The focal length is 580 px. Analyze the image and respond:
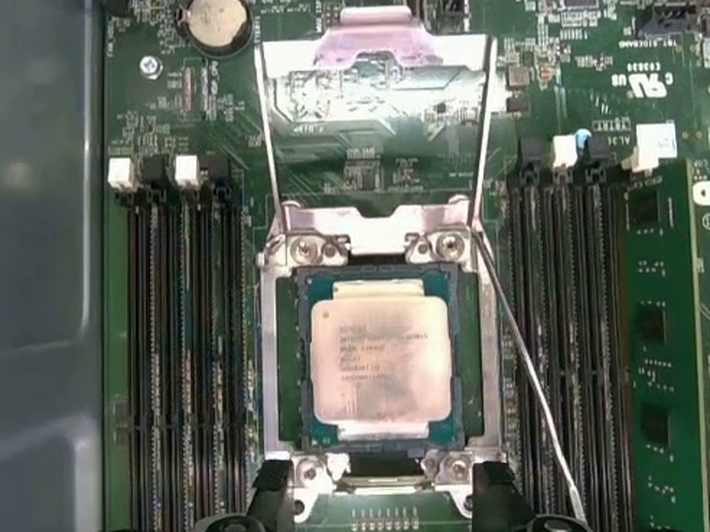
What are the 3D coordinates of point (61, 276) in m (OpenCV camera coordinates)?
(-0.087, 0.003, 0.168)

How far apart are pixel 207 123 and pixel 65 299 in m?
0.072

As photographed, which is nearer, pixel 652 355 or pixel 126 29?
pixel 652 355

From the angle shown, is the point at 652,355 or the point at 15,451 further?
the point at 652,355

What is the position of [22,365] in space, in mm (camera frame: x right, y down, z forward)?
(-86, 26, 147)

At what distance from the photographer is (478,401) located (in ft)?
0.601

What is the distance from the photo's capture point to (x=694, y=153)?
0.189 metres

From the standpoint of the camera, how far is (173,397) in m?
0.183

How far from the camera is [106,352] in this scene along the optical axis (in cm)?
18.6

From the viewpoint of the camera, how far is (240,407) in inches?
7.25

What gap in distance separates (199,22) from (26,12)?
0.052m

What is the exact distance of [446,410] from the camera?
176mm

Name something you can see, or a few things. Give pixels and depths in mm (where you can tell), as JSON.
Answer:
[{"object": "cpu cover", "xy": [378, 103], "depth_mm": 191}, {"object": "thin wire locking lever", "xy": [538, 391]}]

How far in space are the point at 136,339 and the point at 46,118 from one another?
0.072m

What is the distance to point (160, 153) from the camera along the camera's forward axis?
19.1 centimetres

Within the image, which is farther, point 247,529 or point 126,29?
point 126,29

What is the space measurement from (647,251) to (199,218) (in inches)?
5.43

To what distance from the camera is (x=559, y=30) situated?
0.192m
